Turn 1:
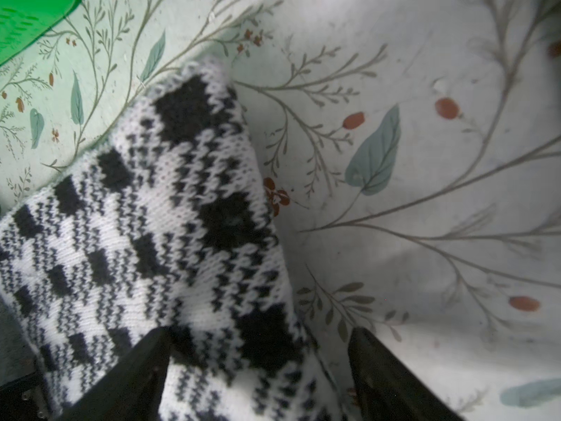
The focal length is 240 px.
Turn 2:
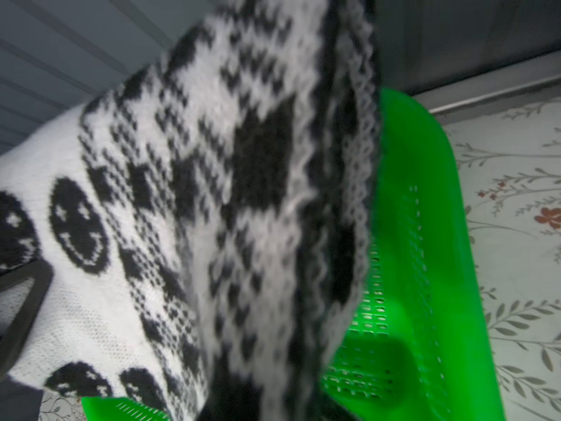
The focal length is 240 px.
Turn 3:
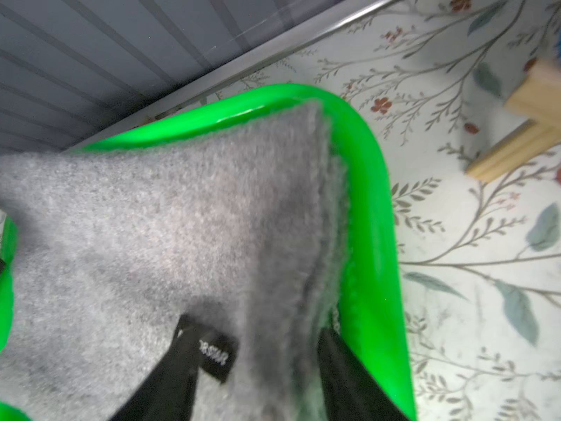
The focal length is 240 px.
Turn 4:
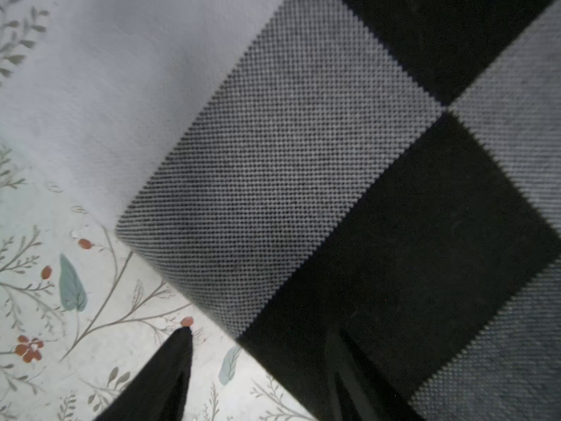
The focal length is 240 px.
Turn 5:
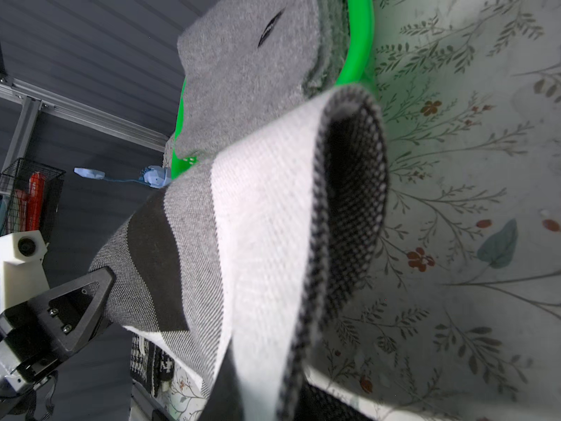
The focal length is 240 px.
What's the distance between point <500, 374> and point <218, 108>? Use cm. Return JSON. {"result_cm": 35.7}
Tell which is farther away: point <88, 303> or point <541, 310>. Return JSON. {"result": "point <88, 303>"}
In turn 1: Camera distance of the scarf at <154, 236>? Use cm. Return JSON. {"result_cm": 9.3}
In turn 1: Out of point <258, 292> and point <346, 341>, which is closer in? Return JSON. {"result": "point <258, 292>"}
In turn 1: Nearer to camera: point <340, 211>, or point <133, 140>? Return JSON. {"result": "point <133, 140>"}
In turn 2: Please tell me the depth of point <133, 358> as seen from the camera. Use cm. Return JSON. {"result_cm": 17.3}
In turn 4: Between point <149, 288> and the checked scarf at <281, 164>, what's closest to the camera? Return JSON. {"result": "checked scarf at <281, 164>"}
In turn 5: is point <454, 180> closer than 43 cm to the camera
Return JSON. {"result": true}
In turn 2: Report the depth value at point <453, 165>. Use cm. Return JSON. {"result_cm": 13.5}
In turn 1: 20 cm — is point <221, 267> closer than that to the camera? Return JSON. {"result": true}
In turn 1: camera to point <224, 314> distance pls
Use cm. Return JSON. {"result_cm": 8.8}
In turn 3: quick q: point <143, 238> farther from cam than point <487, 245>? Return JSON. {"result": false}
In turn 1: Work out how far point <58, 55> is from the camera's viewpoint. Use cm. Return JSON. {"result_cm": 15.8}
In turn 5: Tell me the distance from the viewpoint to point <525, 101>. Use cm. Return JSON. {"result_cm": 18.8}
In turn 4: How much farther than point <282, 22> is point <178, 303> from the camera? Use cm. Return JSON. {"result_cm": 3.7}
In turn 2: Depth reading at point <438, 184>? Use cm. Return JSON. {"result_cm": 13.7}
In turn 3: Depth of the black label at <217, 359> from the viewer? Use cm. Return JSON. {"result_cm": 13.4}
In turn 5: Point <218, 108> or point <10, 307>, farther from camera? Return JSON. {"result": "point <218, 108>"}
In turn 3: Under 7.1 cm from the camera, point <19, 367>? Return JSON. {"result": false}
